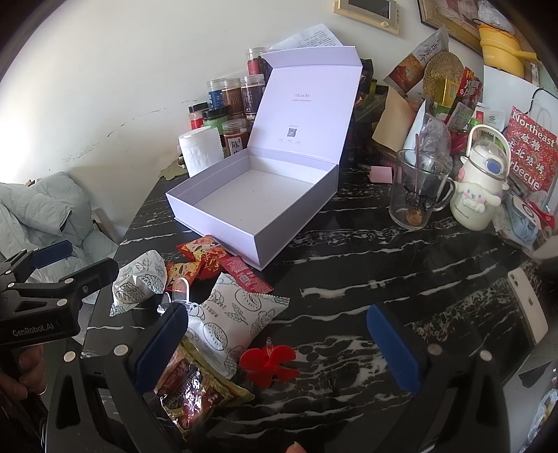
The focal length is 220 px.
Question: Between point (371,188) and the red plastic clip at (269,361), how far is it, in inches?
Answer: 14.6 in

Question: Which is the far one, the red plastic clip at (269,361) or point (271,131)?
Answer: Point (271,131)

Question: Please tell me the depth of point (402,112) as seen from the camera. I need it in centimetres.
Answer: 39.7 cm

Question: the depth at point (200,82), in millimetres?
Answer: 483 mm

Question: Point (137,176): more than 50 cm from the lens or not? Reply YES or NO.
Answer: YES

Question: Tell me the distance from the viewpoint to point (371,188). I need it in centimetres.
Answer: 39.6 cm

